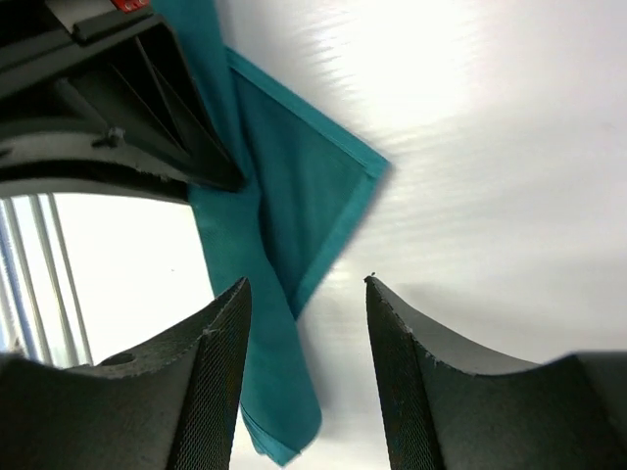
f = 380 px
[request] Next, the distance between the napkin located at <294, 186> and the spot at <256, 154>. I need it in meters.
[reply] Approximately 0.027 meters.
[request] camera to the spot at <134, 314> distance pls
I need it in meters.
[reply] About 0.254 meters from the camera.
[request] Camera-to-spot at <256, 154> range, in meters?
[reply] It's 0.199 meters away.
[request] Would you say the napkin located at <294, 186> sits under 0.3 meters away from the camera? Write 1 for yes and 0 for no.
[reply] 1
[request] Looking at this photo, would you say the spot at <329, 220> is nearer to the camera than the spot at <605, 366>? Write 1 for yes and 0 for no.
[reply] 0
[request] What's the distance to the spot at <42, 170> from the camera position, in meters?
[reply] Maybe 0.129 meters.
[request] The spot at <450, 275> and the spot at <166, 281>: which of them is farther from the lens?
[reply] The spot at <166, 281> is more distant.
